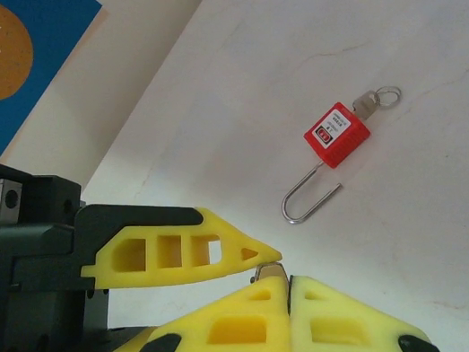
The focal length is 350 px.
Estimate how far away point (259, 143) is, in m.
0.387
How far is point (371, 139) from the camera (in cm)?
29.7
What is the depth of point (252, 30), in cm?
52.3
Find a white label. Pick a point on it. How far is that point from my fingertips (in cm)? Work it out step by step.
Where the fingertips would meet: at (290, 296), depth ≈ 9.4 cm
White label: at (334, 125), depth ≈ 30.2 cm
Ahead = object depth − fingertip depth = 30.2 − 9.4 = 20.8 cm
Right of the fingertips ≈ 4.0 cm
Down from the fingertips ≈ -7.2 cm
Distance = √(ahead² + right² + down²) = √(20.8² + 4.0² + (-7.2)²) = 22.4 cm
